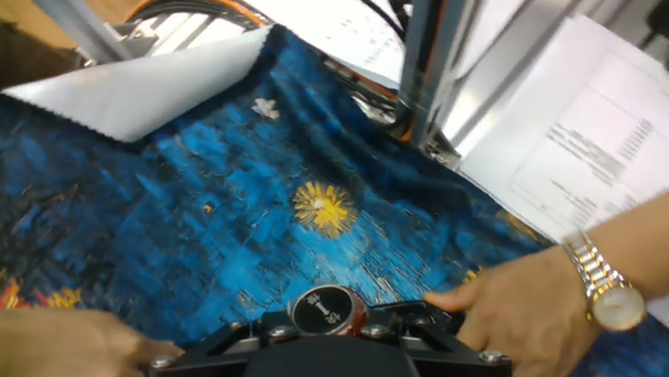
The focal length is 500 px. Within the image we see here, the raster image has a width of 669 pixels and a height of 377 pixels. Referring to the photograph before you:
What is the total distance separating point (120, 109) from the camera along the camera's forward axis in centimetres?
45.9

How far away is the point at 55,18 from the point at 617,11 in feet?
1.719

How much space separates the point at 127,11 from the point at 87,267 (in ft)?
0.853

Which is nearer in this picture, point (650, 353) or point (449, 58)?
point (449, 58)

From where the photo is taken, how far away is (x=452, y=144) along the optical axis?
474 millimetres

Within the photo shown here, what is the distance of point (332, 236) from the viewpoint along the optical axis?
0.456 metres

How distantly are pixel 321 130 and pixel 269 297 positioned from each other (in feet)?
0.529

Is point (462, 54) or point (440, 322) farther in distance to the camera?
point (440, 322)

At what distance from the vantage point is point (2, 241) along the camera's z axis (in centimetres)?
47.1

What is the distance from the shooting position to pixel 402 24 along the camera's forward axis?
0.308m

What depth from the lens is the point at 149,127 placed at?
1.554 ft

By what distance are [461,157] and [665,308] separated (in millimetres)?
216

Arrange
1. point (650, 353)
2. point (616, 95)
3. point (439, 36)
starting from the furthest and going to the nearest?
point (616, 95) > point (650, 353) > point (439, 36)

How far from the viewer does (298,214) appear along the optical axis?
462mm

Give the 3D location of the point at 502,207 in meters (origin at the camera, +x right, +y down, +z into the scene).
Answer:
(0.153, 0.018, 0.453)

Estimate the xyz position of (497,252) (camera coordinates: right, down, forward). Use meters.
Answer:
(0.145, 0.057, 0.442)

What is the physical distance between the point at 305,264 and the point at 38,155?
11.13 inches

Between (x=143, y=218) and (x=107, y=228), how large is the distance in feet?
0.113

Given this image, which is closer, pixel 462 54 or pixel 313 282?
pixel 462 54

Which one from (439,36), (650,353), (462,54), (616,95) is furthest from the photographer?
(616,95)

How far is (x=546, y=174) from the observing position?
0.461 m

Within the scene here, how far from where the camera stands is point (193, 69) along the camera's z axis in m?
0.465

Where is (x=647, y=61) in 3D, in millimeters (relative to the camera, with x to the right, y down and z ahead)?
(308, -125, 487)
